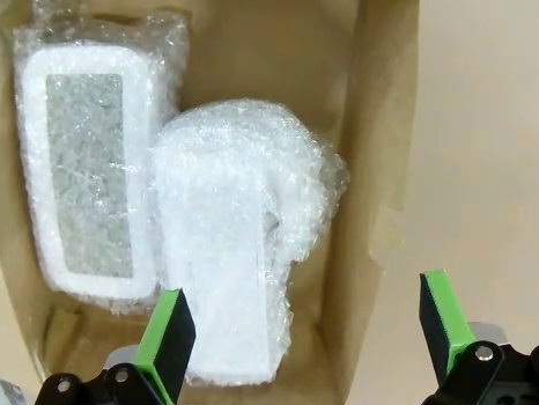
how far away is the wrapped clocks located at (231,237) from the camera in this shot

0.173m

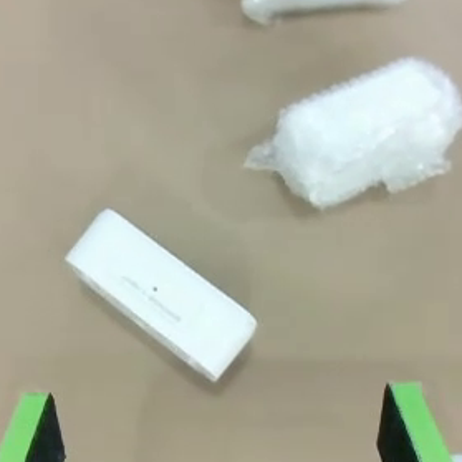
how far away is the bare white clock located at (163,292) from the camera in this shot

0.396m

